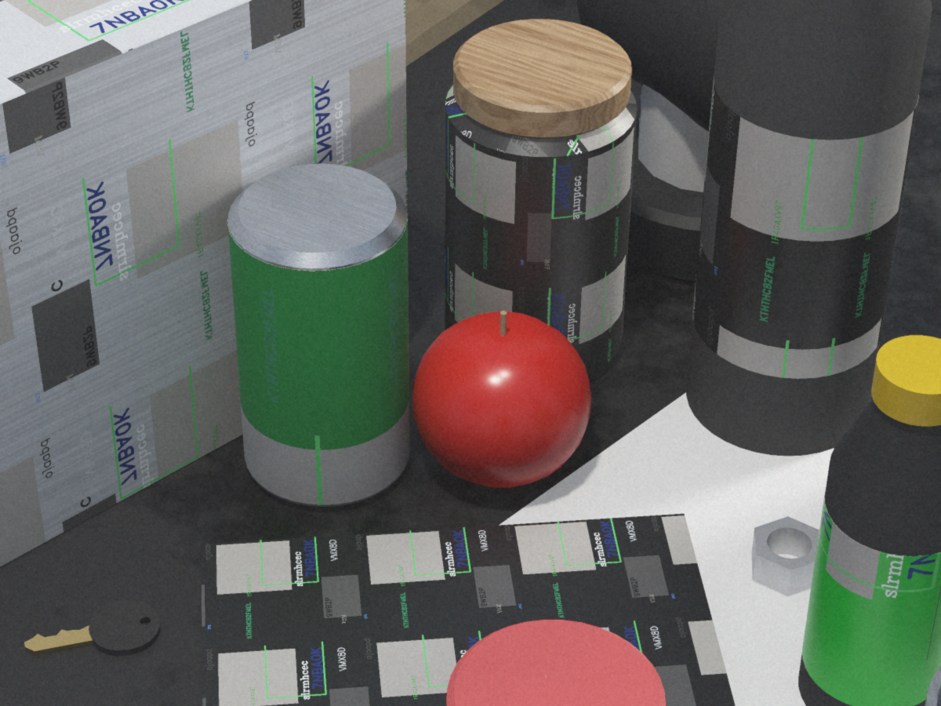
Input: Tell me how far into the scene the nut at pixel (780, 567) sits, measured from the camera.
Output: Roughly 81 cm.
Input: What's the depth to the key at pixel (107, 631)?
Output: About 80 cm.
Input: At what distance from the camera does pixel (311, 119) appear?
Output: That's 83 cm.
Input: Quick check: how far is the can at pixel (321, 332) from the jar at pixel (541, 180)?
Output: Roughly 11 cm.
